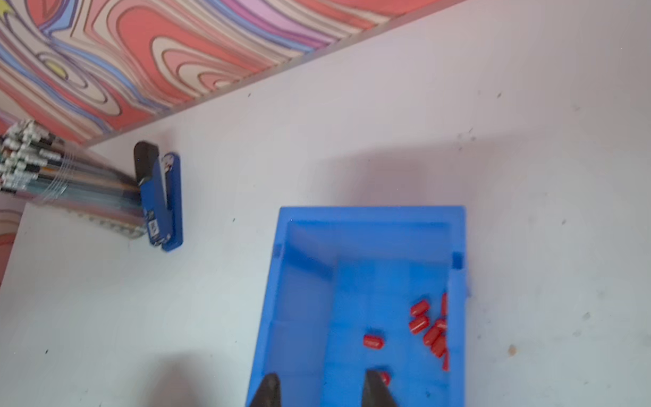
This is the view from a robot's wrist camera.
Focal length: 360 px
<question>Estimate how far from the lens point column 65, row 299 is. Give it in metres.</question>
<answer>0.566</answer>
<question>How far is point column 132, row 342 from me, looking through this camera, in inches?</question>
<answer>19.1</answer>
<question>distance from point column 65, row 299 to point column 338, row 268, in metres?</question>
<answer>0.463</answer>
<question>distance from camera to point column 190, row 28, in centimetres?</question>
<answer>51.6</answer>
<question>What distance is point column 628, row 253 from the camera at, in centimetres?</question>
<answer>30.4</answer>
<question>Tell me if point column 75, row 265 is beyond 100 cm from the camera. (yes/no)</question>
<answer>no</answer>
